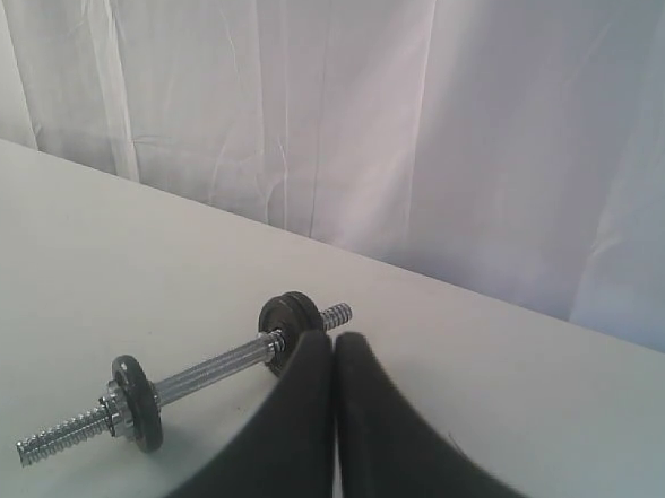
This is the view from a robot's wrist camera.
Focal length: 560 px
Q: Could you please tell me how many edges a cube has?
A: Twelve edges
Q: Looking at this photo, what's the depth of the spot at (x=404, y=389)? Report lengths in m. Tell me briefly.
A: 0.621 m.
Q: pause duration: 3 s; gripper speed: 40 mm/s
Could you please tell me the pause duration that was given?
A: 3 s
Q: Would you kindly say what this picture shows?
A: It shows a dumbbell with black weights and a threaded metal bar resting on a pale surface in front of a whitish sheet, with a dark gripper in the foreground.
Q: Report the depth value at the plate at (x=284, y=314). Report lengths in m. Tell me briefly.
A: 0.573 m, roughly.
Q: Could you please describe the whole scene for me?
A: A dumbbell with a silver bar and black weight plates lies on a plain, light-coloured surface. Behind it hangs a pale, slightly creased sheet or curtain. Dark gripper fingers reach in from the bottom edge of the view.
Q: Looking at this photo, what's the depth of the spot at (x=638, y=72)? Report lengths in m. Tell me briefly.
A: Estimated at 0.578 m.
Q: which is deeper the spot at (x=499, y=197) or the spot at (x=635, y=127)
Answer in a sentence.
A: That's the spot at (x=499, y=197).
